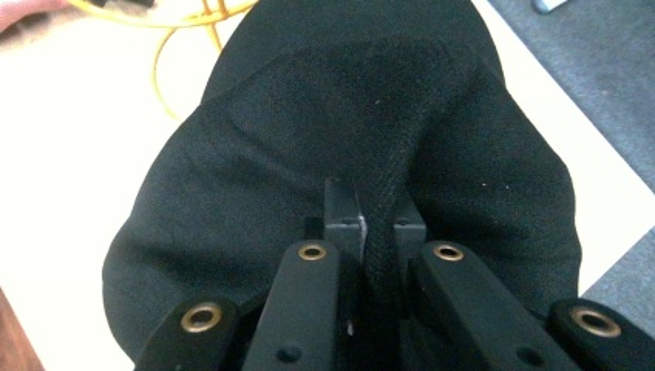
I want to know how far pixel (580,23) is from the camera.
1278 millimeters.
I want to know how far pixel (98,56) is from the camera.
355 millimeters.
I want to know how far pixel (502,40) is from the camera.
413 millimeters.
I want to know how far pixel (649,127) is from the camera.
1195 millimeters.
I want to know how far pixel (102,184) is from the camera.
326 millimeters.
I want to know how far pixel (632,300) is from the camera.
994 millimeters.
